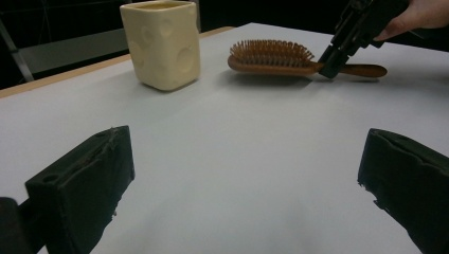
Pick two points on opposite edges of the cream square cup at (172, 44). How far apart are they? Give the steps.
Actual span ≈ 9.6 cm
Endpoints: (129, 48), (198, 42)
Span in pixels = √((198 − 129)² + (48 − 42)²) = 69 px
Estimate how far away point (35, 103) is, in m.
0.315
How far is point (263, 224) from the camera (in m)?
0.165
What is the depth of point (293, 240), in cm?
15.6
